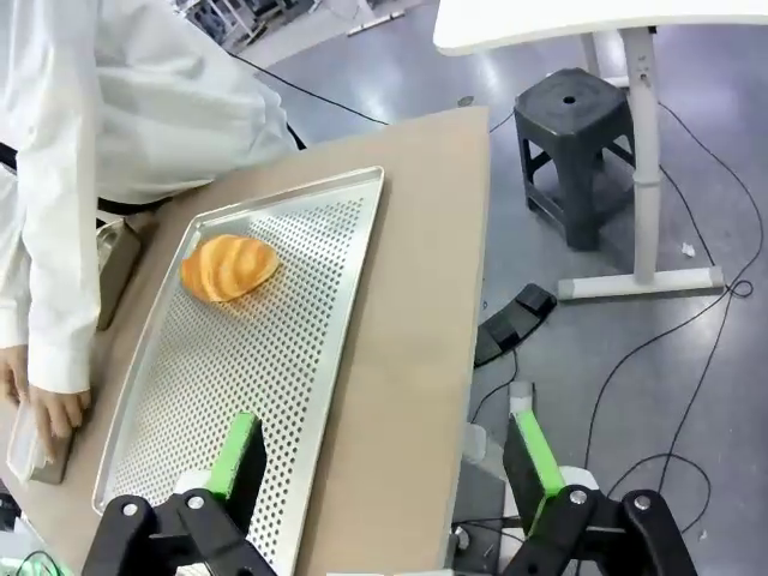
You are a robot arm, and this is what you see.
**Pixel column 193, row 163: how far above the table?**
approximately 0.046 m

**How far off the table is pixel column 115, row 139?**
approximately 0.162 m

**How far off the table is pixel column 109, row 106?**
approximately 0.202 m

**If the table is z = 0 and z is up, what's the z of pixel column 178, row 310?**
approximately 0.000 m

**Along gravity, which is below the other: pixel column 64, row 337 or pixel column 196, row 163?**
pixel column 196, row 163

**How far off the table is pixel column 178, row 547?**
approximately 0.201 m

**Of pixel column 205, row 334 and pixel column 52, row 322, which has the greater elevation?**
pixel column 52, row 322

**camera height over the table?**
approximately 0.271 m

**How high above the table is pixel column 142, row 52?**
approximately 0.223 m

